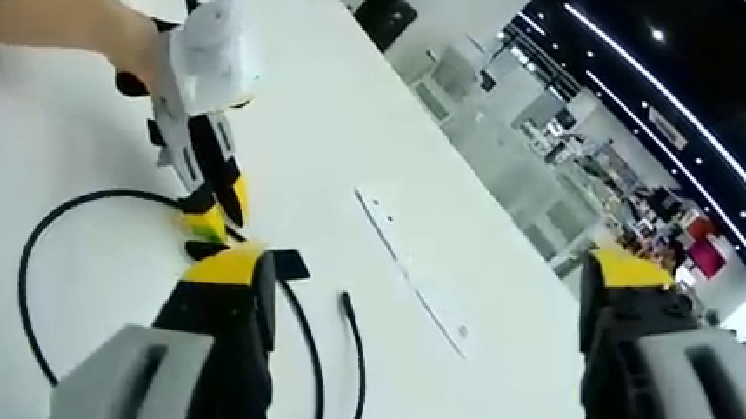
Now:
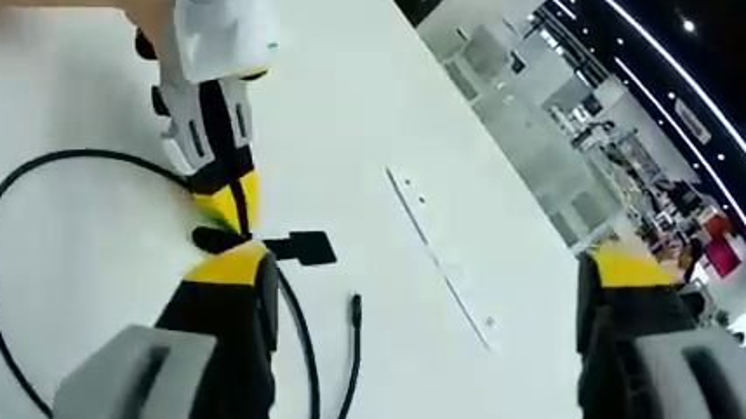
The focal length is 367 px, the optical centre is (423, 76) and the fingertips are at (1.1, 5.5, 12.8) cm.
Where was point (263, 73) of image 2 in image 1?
[248, 102]
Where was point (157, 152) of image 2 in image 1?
[152, 181]
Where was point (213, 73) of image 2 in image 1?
[210, 107]
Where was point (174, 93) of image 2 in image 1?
[169, 122]
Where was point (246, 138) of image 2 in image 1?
[230, 150]
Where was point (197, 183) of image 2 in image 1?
[190, 204]
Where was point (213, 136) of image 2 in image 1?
[201, 160]
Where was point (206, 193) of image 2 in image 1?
[198, 213]
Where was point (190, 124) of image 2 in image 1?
[183, 151]
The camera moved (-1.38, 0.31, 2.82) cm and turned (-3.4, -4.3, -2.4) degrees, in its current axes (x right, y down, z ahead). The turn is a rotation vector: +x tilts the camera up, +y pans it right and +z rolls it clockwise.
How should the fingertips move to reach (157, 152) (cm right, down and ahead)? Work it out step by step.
In image 1: (152, 181)
Lens distortion: too large to triangulate
Depth ≈ 23.4 cm
Right of the camera ≈ -21.5 cm
Down from the camera ≈ 6.1 cm
Offset = (right, down, depth) - fingertips = (-21.5, 6.1, 23.4) - (1.1, 5.5, 12.8) = (-22.6, 0.6, 10.6) cm
Is that point where the fingertips would close? no
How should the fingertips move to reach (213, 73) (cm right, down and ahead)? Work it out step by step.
In image 1: (210, 107)
Lens distortion: too large to triangulate
Depth ≈ 19.2 cm
Right of the camera ≈ -12.5 cm
Down from the camera ≈ -0.2 cm
Offset = (right, down, depth) - fingertips = (-12.5, -0.2, 19.2) - (1.1, 5.5, 12.8) = (-13.6, -5.7, 6.4) cm
Is that point where the fingertips would close? no
